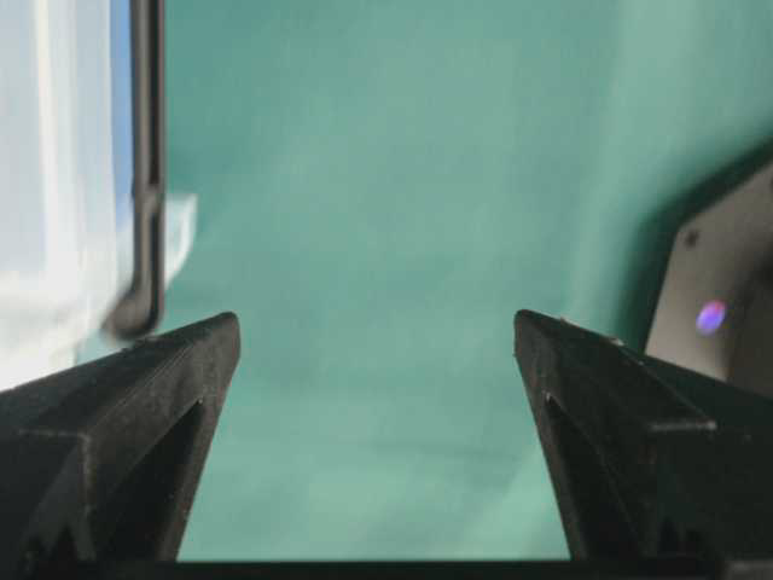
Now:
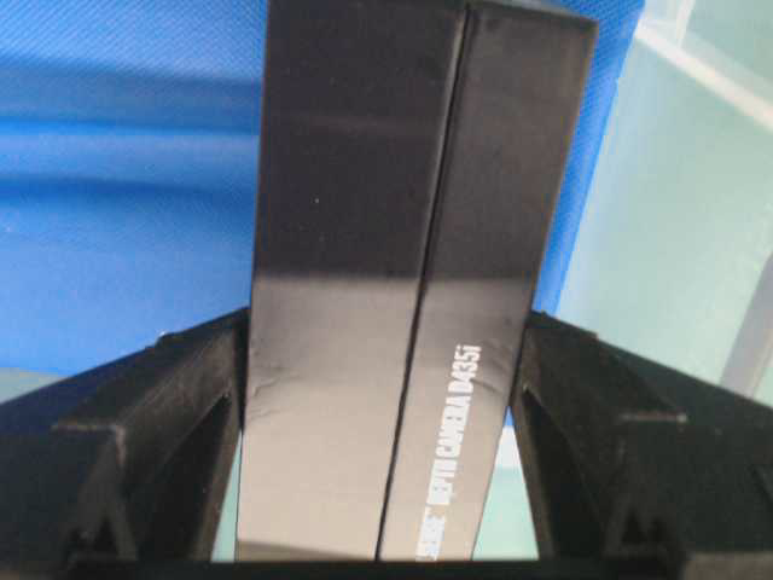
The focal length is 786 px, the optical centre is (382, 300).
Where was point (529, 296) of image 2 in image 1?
moved
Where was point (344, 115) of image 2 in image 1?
out of view
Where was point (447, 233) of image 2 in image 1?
out of view
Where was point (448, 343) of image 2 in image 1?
out of view
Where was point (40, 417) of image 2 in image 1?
on the gripper
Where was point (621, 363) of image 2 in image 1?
on the gripper
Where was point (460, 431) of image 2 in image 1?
out of view
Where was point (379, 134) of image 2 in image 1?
out of view
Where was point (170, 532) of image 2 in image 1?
on the gripper
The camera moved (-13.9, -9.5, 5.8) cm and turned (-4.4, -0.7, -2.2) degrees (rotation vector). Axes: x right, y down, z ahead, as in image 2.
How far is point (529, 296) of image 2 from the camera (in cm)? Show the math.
Same point in image 1: it moved, so can't triangulate
Depth ≈ 14.1 cm
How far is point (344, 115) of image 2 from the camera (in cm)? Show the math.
Same point in image 1: out of view, so can't triangulate
Depth ≈ 12.7 cm
